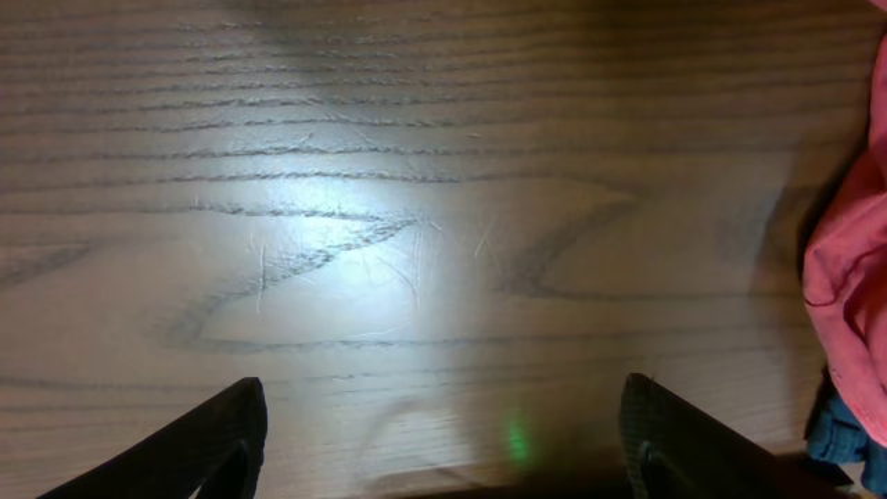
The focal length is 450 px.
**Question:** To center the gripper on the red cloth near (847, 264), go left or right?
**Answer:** right

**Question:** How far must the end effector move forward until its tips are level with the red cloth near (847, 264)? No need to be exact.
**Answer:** about 0.09 meters

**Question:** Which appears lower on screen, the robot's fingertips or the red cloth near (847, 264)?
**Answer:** the robot's fingertips

